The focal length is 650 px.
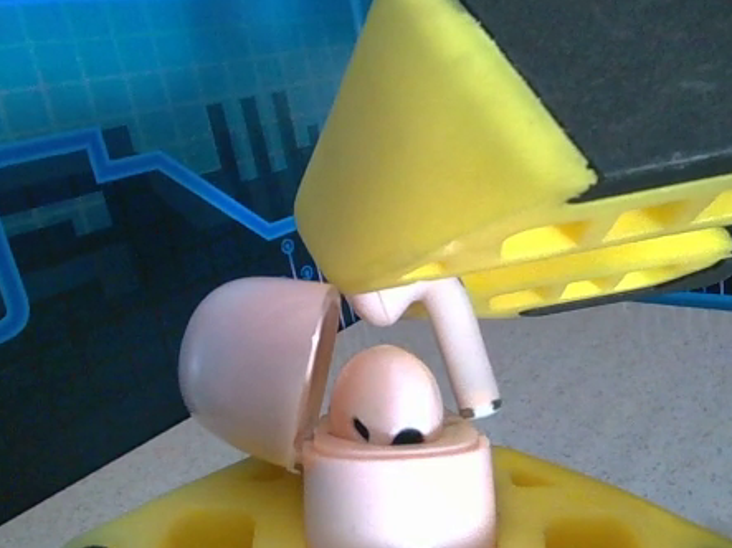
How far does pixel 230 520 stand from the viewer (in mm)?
69

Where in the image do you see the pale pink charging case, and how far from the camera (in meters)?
[395, 512], 0.059 meters

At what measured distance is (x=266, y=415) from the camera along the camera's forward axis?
0.07 m

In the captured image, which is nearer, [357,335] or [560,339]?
[560,339]

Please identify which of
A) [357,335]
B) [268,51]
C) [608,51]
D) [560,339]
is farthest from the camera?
[357,335]

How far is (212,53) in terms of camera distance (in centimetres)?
65.9

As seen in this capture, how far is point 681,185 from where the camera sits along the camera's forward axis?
0.207ft

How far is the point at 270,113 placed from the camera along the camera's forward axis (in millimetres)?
715

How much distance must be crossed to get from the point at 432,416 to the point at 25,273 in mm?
561

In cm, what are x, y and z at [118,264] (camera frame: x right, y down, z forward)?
(-22.8, -0.9, 60.3)

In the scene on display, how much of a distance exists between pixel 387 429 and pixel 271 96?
0.69 metres

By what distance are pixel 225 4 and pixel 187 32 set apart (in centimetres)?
5.9

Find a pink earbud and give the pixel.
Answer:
(442, 339)

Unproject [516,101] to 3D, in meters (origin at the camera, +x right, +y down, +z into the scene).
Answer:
(0.015, -0.017, 0.063)

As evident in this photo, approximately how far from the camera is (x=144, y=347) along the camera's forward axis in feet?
2.05

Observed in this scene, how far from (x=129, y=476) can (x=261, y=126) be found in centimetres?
37.6

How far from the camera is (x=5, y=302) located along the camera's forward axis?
538 mm

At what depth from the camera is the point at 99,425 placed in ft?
1.96

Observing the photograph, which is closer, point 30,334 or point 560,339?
point 30,334
